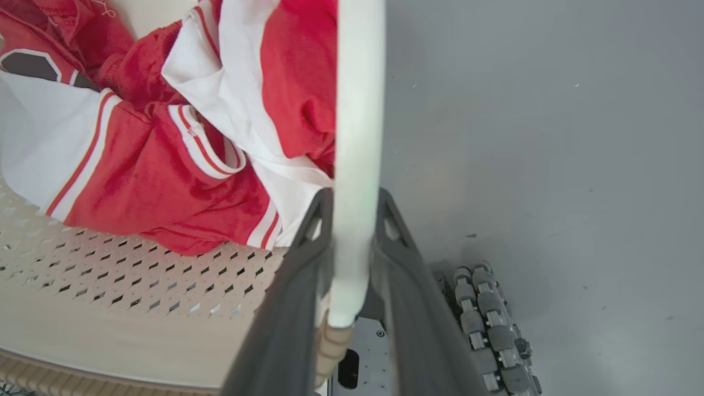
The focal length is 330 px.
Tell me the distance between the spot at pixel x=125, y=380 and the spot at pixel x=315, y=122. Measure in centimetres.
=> 13.1 cm
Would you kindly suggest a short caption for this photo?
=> Gripper at a basket of red and white laundry
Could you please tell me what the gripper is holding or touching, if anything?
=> A pale, curved rim or handle
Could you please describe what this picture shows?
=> A gripper is at the curved, pale rim or handle of a perforated basket holding red and white clothing, above a plain grey surface, with part of a grey segmented wheel or track visible near the bottom.
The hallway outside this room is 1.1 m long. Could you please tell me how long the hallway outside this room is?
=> 1.1 m
